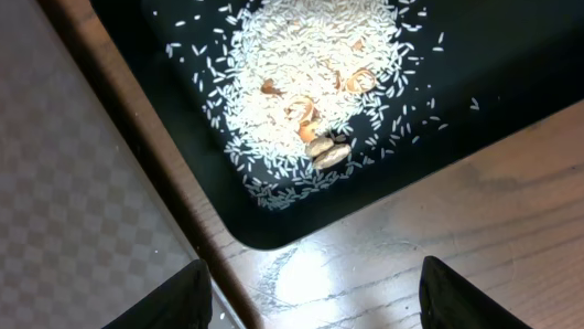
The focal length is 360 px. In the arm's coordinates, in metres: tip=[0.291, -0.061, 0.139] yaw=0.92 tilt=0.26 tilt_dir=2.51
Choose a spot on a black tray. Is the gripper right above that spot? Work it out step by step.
Black tray: pixel (511, 3)
Where the gripper would land: (310, 173)
Error right in the picture ≈ 0.122 m
Error up in the picture ≈ 0.108 m
Picture right, in the arm's axes = (cos(yaw), sin(yaw)) = (cos(0.92), sin(0.92)) = (0.606, 0.796)
Picture up, in the arm's axes = (-sin(yaw), cos(yaw)) = (-0.796, 0.606)
Move = error right * picture right + error up * picture up = 0.122 * (0.606, 0.796) + 0.108 * (-0.796, 0.606) = (-0.012, 0.163) m
Goal = tip + move = (0.291, -0.061) + (-0.012, 0.163) = (0.279, 0.102) m
Length of the move = sqrt((-0.012)^2 + 0.163^2) = 0.163 m
Lined up (within 0.02 m)? 0.163 >= 0.02, so no
